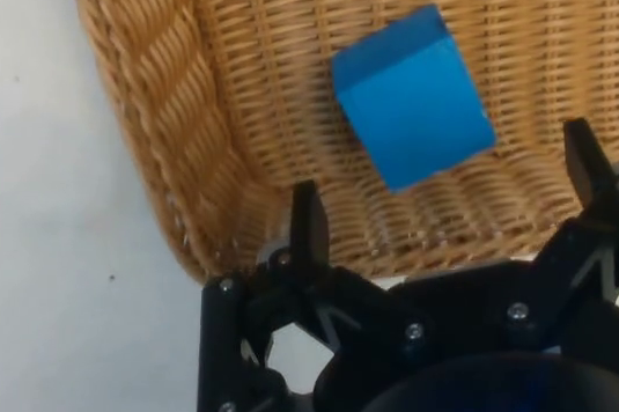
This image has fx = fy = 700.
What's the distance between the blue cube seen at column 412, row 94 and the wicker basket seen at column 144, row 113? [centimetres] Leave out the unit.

10.3

